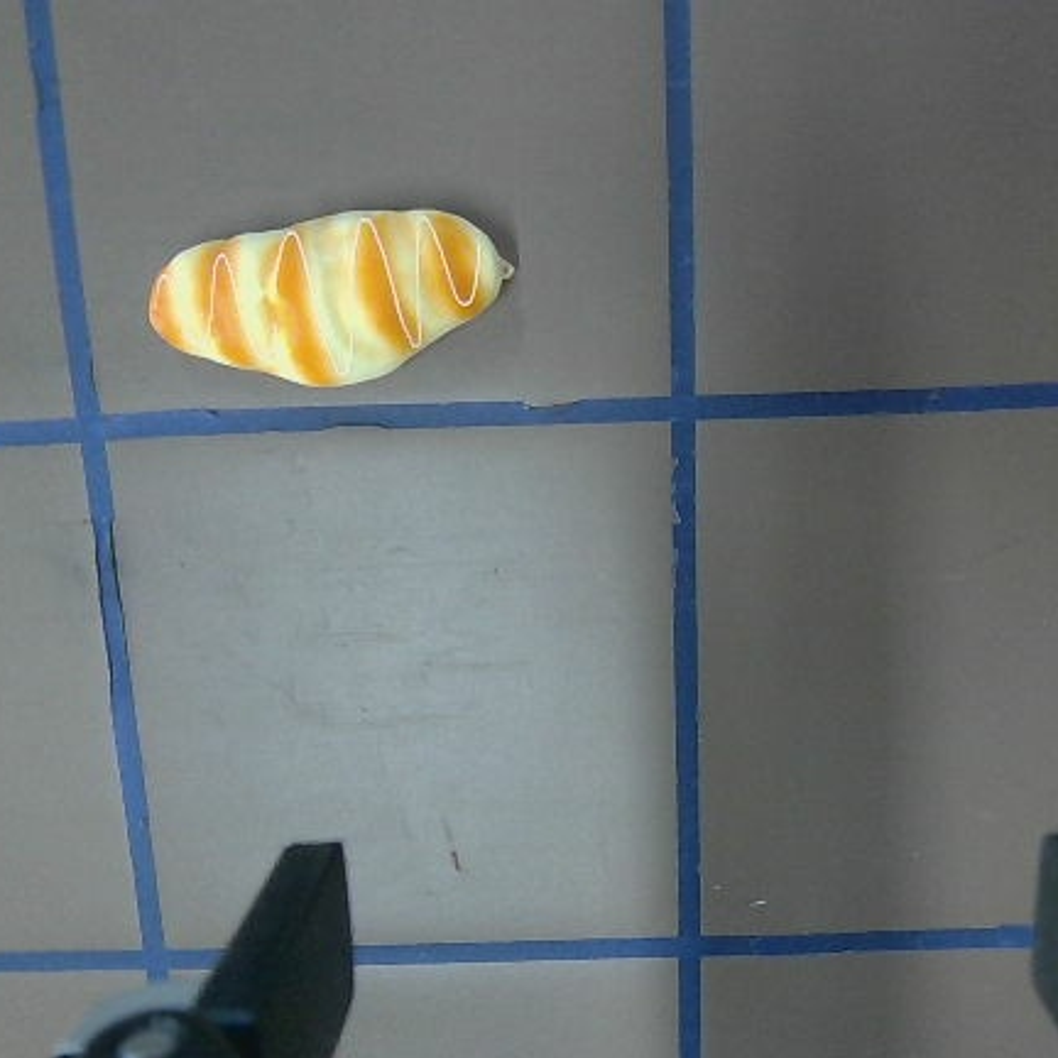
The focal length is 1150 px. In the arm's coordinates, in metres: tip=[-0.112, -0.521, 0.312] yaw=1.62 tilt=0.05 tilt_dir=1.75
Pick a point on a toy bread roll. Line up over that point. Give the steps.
Toy bread roll: pixel (334, 300)
Spot straight below the gripper: (618, 525)
Gap right in the picture ≈ -0.103 m
Gap up in the picture ≈ 0.090 m
Picture right, in the arm's axes = (cos(yaw), sin(yaw)) = (cos(1.62), sin(1.62)) = (-0.049, 0.999)
Picture up, in the arm's axes = (-sin(yaw), cos(yaw)) = (-0.999, -0.049)
Move = gap right × picture right + gap up × picture up = -0.103 × (-0.049, 0.999) + 0.090 × (-0.999, -0.049) = (-0.085, -0.107) m
New position = tip + move = (-0.112, -0.521) + (-0.085, -0.107) = (-0.197, -0.628) m
Distance to move = √((-0.085)² + (-0.107)²) = 0.137 m
Lined up already (within 0.02 m)? 0.137 ≥ 0.02, so no
